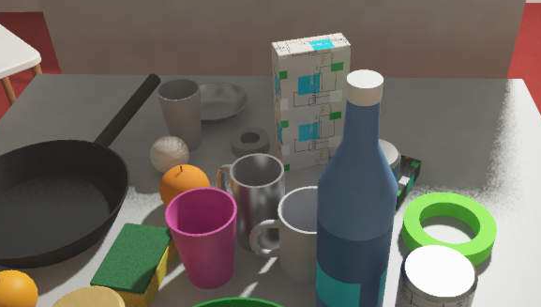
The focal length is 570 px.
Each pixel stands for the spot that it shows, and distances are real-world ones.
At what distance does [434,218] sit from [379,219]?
0.274m

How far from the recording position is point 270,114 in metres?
0.985

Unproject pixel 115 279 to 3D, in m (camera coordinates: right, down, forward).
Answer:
(-0.178, 0.145, 0.658)

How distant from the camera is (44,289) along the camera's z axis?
0.697 m

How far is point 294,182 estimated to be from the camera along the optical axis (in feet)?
2.747

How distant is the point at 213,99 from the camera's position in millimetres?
1019

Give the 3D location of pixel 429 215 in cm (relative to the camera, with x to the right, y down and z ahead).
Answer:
(21.5, 8.4, 76.6)

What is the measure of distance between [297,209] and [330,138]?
0.169 meters

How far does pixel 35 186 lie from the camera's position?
2.785 ft

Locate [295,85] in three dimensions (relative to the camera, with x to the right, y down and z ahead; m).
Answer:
(0.034, -0.091, 0.774)

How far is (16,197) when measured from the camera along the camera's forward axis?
830mm

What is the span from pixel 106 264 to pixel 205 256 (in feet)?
0.419

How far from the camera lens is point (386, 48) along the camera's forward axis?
115.6 centimetres

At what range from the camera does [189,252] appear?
2.093 feet

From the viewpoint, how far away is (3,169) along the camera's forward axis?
0.843m
